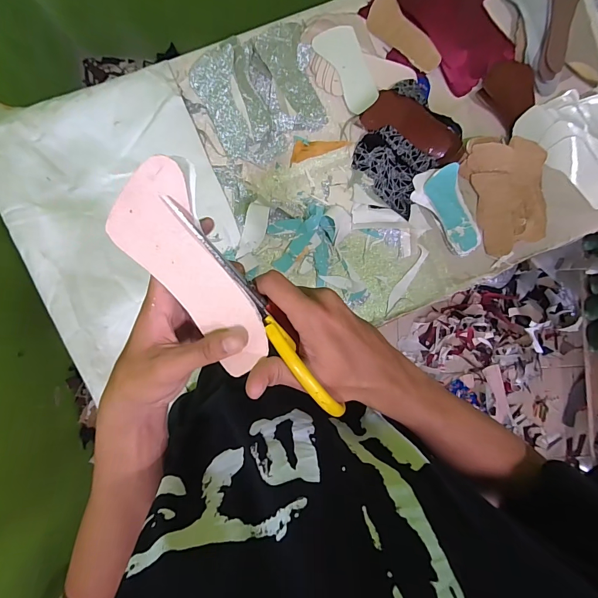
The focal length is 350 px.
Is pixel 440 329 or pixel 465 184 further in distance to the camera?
pixel 440 329

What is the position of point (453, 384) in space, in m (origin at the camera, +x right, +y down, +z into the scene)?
(0.671, 0.373, 1.522)

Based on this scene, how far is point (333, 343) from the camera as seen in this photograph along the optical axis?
0.271 meters

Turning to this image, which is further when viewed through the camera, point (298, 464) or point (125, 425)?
point (125, 425)

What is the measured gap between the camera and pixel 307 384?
0.835 feet

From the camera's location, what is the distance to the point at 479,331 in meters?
1.514

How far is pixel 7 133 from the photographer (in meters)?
0.588

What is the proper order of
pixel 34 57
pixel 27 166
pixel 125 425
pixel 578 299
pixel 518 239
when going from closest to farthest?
pixel 125 425 < pixel 27 166 < pixel 518 239 < pixel 34 57 < pixel 578 299

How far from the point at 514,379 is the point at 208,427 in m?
1.563

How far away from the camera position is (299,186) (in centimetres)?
66.7

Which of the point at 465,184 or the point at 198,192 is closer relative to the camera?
the point at 198,192

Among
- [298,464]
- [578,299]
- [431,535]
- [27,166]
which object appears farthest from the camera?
[578,299]

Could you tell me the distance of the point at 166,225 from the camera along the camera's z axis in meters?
0.249

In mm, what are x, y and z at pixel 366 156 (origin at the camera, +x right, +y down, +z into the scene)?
(127, -270, 664)

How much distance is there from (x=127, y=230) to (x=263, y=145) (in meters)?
0.453

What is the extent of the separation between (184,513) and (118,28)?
5.073 feet

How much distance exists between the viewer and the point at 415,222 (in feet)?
2.276

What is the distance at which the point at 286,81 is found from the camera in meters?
0.643

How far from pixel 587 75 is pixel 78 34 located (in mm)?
1499

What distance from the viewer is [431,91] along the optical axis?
684 mm

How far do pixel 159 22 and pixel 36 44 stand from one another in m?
0.392

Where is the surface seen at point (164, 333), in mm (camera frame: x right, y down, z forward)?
(-104, 27, 271)

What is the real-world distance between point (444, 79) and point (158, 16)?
1024mm
